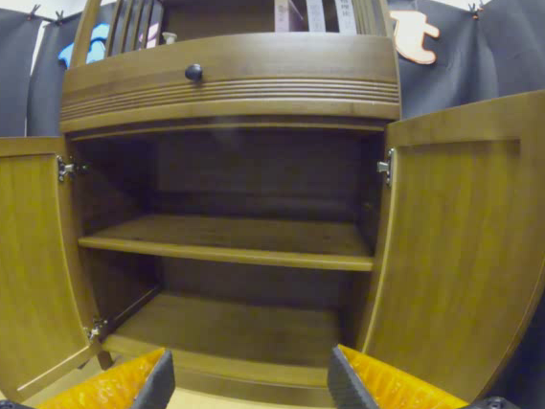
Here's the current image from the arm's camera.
Distance between the drawer knob at (193, 72) and pixel (264, 343) please
Somewhere around 62.7 cm.
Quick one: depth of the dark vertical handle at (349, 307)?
I don't see any dark vertical handle in this image.
Where in the image can you see the wooden shoe cabinet?
(226, 89)
